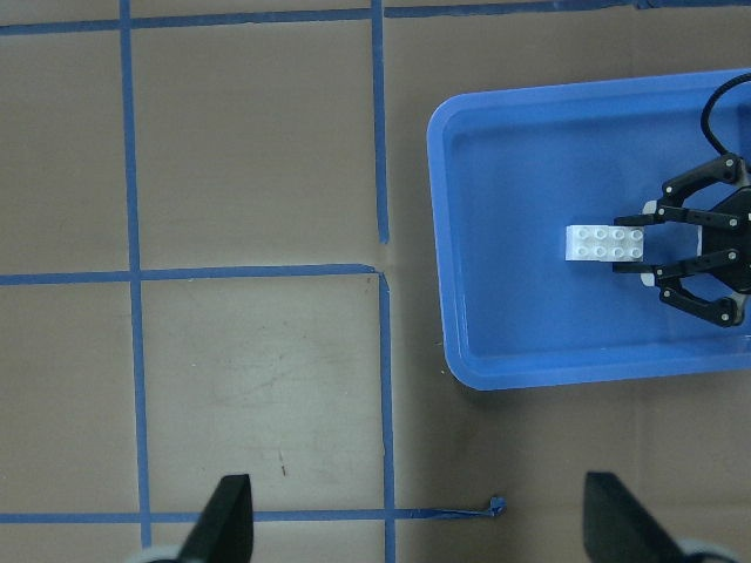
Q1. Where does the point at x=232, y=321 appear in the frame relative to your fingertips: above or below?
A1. In the frame, the point at x=232, y=321 is above the fingertips.

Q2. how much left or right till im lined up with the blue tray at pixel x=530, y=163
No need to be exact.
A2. Should be 5 inches to the right.

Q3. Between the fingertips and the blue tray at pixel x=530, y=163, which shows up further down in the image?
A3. In the image, the fingertips appear further down.

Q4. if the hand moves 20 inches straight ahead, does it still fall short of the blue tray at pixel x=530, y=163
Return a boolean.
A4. False

